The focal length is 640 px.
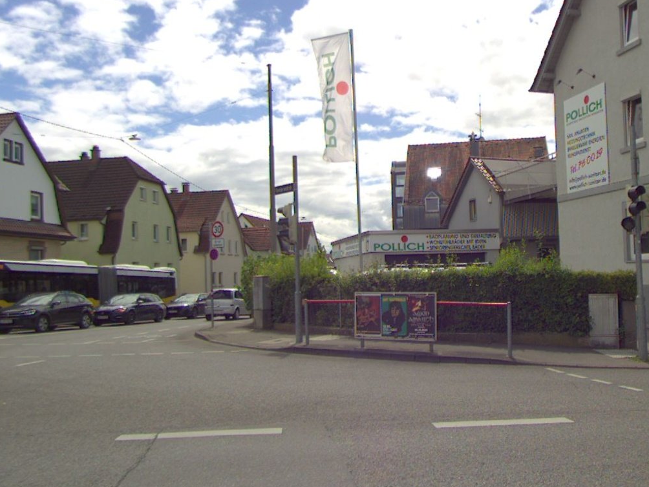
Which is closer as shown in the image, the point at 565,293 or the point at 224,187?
the point at 565,293

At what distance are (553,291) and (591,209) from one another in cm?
770

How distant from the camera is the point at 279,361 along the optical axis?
11.8m

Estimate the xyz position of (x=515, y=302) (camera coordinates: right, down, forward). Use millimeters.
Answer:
(4111, 1209, 13282)

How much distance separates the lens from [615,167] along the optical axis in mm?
18281

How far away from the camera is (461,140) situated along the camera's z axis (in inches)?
2192

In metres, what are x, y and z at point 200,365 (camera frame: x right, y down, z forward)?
(-2.15, 2.06, 11.54)

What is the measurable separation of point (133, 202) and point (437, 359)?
40467mm

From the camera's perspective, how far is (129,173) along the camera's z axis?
4856 centimetres

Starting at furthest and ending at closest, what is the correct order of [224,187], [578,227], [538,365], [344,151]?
[224,187] → [344,151] → [578,227] → [538,365]

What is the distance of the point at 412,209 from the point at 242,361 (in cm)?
4025

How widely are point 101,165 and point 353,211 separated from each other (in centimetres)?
3093

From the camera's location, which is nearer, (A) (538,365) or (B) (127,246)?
(A) (538,365)

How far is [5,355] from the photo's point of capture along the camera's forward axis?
14055 mm

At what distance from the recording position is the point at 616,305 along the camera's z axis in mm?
12943

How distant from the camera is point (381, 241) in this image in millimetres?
24908

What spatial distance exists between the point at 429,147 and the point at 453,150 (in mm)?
2180

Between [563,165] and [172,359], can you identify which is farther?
[563,165]

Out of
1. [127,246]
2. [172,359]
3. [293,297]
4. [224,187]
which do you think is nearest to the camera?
[172,359]

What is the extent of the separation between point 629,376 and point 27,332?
62.7ft

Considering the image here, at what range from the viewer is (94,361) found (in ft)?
40.8

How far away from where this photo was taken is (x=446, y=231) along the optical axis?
83.9 ft

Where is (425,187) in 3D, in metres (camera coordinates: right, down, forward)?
(8.19, -4.34, 50.97)
